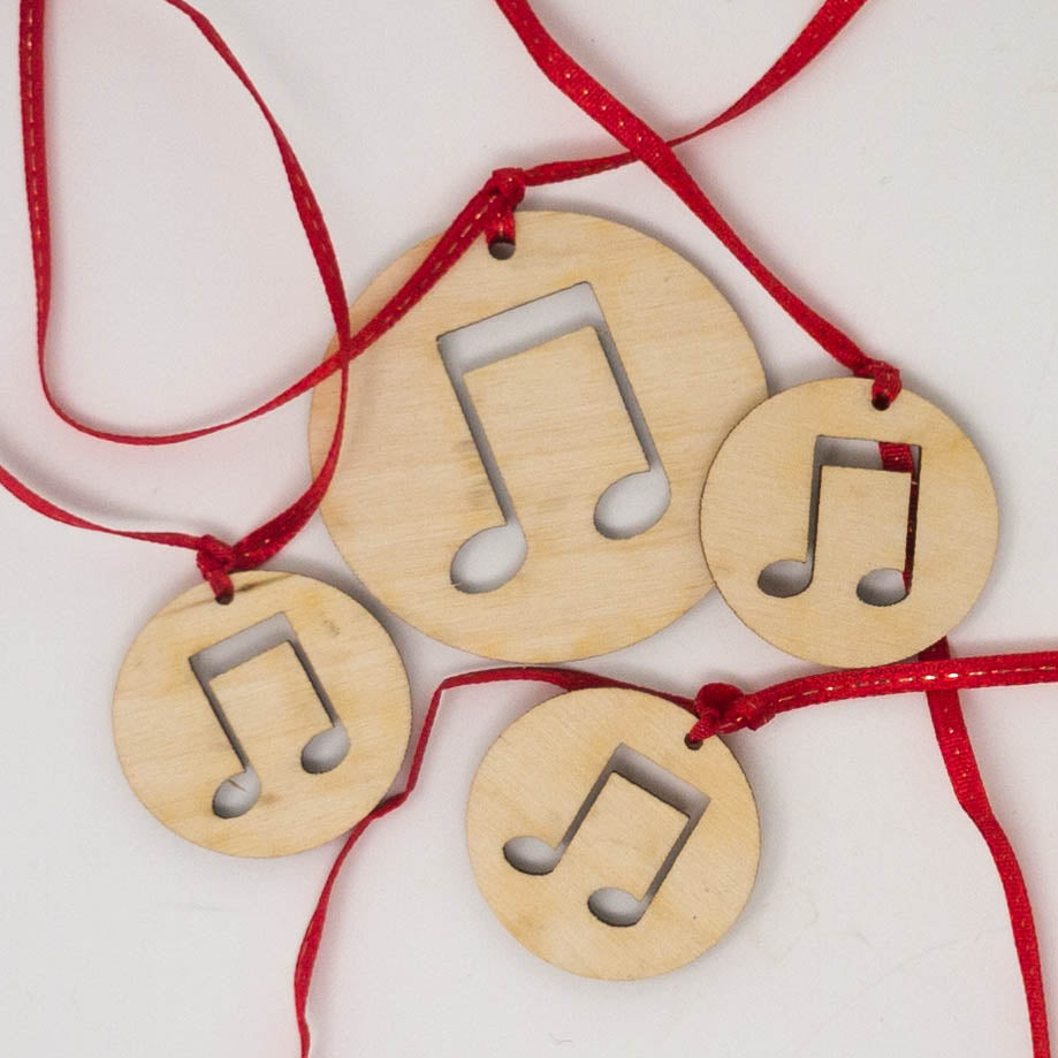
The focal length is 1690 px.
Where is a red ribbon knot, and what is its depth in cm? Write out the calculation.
Position in the image: (503, 210)
Edges: (497, 257), (509, 166)
Apparent span = sqrt((509 - 497)^2 + (257 - 166)^2) = 92 px
True span: about 1.1 cm
Depth = focal length * true span / apparent span = 1690 * 1.1 / 92 = 20.2 cm
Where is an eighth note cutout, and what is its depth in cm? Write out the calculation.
Position in the image: (805, 568)
Edges: (799, 594), (877, 441)
Apparent span = sqrt((877 - 799)^2 + (594 - 441)^2) = 172 px
True span: about 2.1 cm
Depth = focal length * true span / apparent span = 1690 * 2.1 / 172 = 20.6 cm
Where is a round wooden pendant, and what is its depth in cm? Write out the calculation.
Position in the image: (539, 440)
Edges: (421, 626), (660, 243)
Apparent span = sqrt((660 - 421)^2 + (626 - 243)^2) = 451 px
True span: about 5.5 cm
Depth = focal length * true span / apparent span = 1690 * 5.5 / 451 = 20.6 cm
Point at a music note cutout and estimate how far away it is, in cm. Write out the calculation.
Position in the image: (613, 501)
Edges: (516, 572), (539, 298)
Apparent span = sqrt((539 - 516)^2 + (572 - 298)^2) = 275 px
True span: about 3.4 cm
Depth = focal length * true span / apparent span = 1690 * 3.4 / 275 = 20.9 cm
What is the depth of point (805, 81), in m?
0.21
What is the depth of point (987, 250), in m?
0.21
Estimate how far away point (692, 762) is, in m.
0.21
